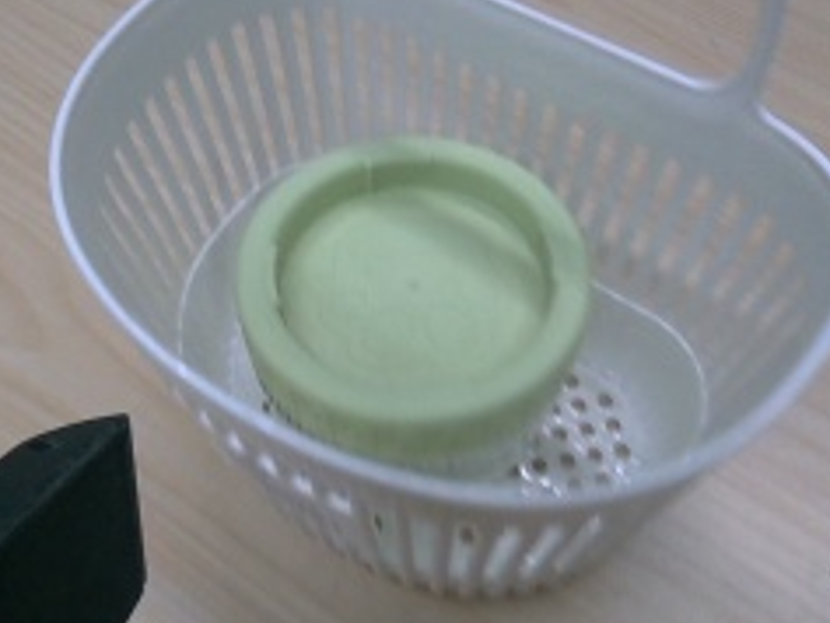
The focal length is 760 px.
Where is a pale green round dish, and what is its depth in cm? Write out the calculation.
Position in the image: (411, 292)
Opposite edges: (243, 234), (571, 357)
Apparent span = √((571 − 243)² + (357 − 234)²) = 350 px
Real span ≈ 7.8 cm
Distance from the camera = focal length × real span ÷ apparent span = 760 × 7.8 ÷ 350 = 16.9 cm
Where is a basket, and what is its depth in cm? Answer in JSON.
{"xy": [257, 71], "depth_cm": 20.5}
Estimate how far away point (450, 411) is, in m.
0.156
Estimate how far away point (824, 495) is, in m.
0.226
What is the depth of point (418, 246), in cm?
17.8
